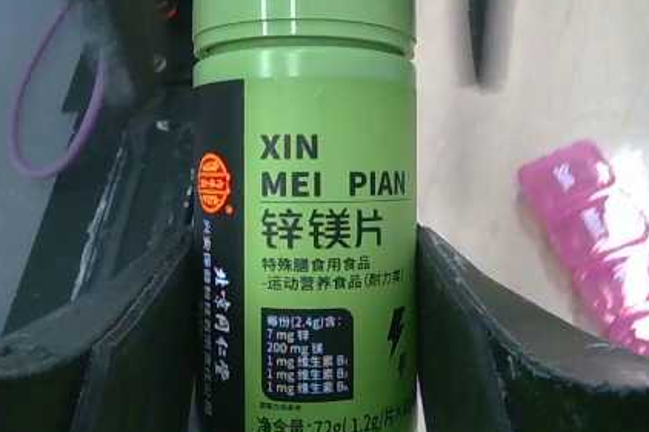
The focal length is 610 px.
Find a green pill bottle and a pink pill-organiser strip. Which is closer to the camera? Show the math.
Green pill bottle: pixel (303, 23), depth ~ 11.0 cm
Pink pill-organiser strip: pixel (631, 285), depth ~ 25.7 cm
Compare the depths: 11.0 < 25.7
Closer: green pill bottle
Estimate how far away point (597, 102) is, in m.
0.323
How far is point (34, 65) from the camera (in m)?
0.488
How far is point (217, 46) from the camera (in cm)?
11.9
